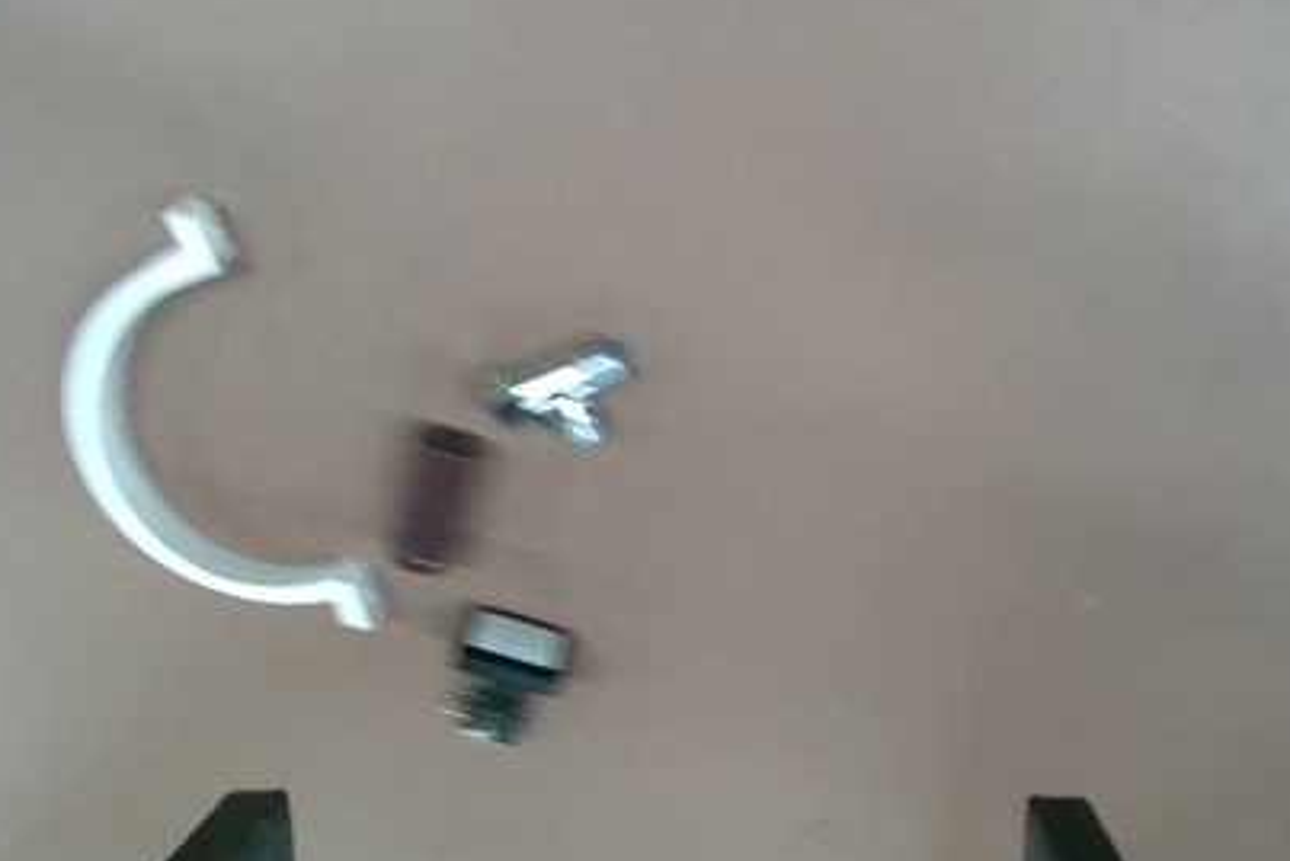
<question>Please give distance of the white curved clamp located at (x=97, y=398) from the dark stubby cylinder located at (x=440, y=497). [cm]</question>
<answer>Roughly 15 cm</answer>
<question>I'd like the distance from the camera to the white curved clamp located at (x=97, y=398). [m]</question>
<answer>Roughly 0.53 m</answer>
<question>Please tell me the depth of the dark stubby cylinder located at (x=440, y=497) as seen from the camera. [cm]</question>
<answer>Roughly 54 cm</answer>
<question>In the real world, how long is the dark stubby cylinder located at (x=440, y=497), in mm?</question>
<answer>Roughly 68 mm</answer>
